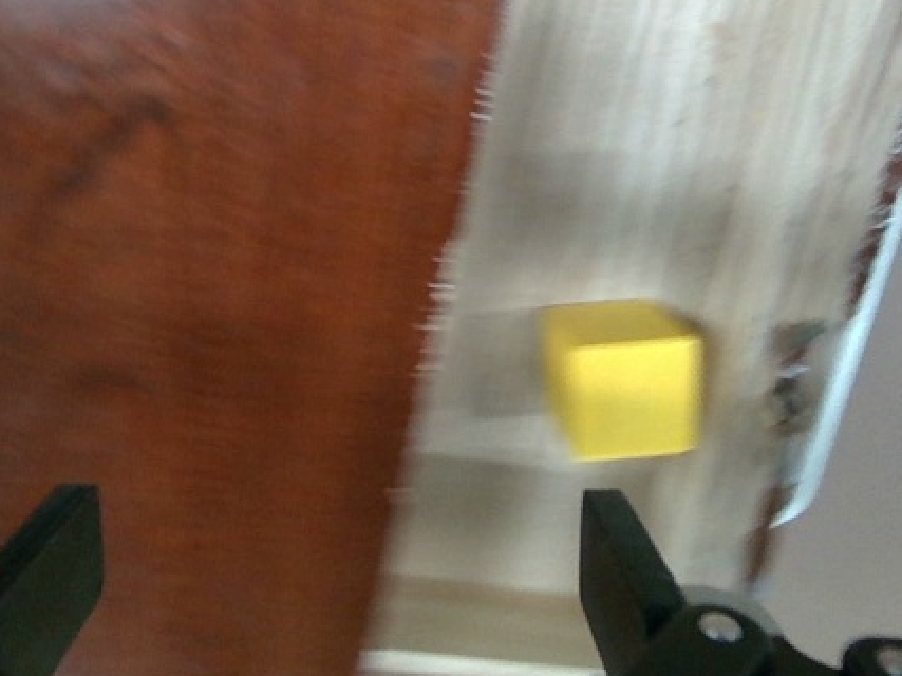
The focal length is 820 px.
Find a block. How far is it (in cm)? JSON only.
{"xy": [622, 360], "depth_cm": 31.3}
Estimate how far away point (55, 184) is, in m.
0.251
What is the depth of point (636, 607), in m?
0.115
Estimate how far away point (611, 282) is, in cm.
35.8
